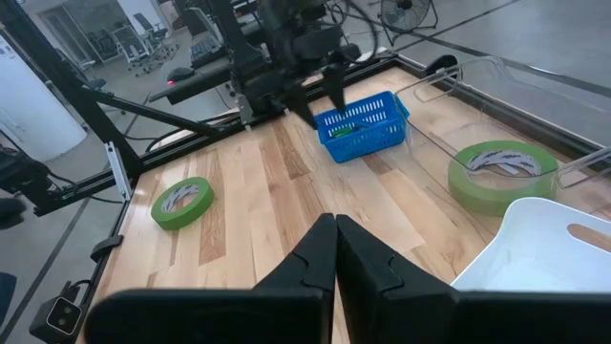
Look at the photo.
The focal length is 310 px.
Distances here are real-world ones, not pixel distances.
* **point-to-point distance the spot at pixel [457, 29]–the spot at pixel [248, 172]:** 130.3 inches
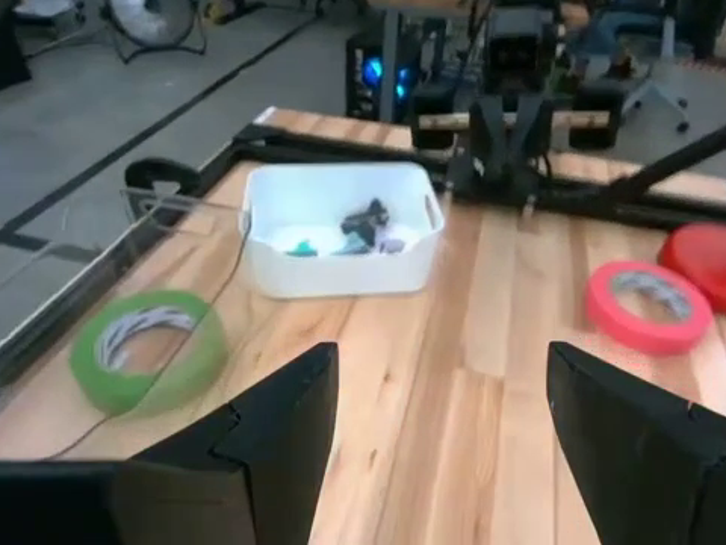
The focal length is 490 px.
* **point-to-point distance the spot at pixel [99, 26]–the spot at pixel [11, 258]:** 111.2 inches
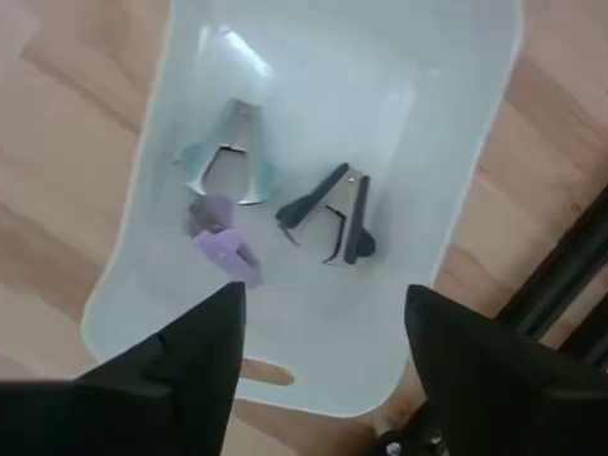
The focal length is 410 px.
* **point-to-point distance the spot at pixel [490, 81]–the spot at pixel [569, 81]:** 4.4 inches
